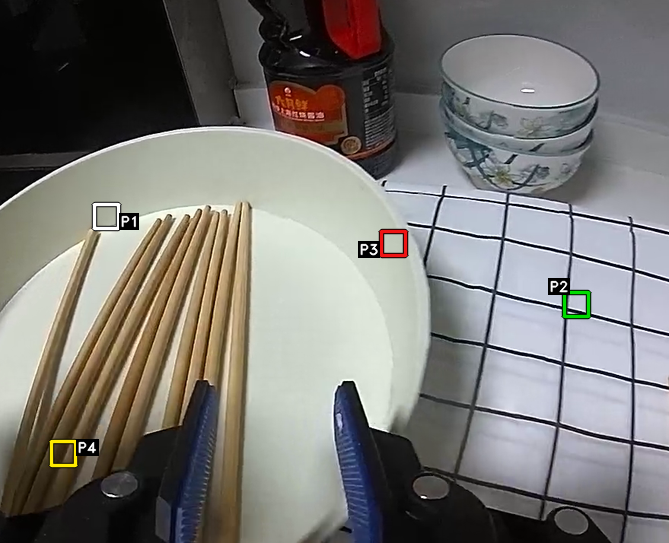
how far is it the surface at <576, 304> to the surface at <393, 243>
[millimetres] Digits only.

137

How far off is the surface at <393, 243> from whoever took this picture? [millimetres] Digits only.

206

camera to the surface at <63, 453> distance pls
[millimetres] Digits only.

191

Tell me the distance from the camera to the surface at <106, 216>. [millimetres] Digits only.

305

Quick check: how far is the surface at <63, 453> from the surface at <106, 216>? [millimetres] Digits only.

176

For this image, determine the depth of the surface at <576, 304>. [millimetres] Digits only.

259

